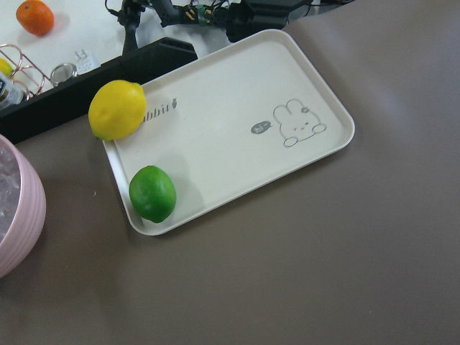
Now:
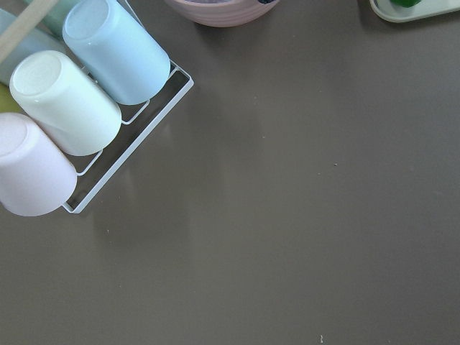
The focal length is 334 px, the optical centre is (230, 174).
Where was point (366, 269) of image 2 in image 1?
out of view
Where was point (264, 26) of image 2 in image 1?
[38, 263]
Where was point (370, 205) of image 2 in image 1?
out of view
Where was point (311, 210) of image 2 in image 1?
out of view
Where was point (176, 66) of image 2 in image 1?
out of view
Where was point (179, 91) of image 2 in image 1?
out of view
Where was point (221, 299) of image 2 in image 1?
out of view
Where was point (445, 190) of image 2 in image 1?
out of view
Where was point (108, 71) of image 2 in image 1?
out of view
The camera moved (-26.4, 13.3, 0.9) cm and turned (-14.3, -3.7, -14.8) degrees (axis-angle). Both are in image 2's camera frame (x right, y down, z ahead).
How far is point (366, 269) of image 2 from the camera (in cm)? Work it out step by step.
Same point in image 1: out of view, so can't triangulate
Estimated depth: about 36.5 cm
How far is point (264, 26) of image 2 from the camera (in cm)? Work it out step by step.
Same point in image 1: (38, 263)
Lens distortion: small
Without the rotation = (38, 263) rotated by (14.3, 3.7, 14.8) degrees = (63, 131)
Shift in x = 63 - 264 = -201 px
Pixels from centre = 63 - 230 = -167 px
Depth = (focal length * move right - pixels from centre * move ahead) / shift = (334 * (-26.4) - (-167) * 0.9) / (-201) = (-8817.6 - (-150.3)) / (-201) = -8667.3 / (-201) = 43.1 cm
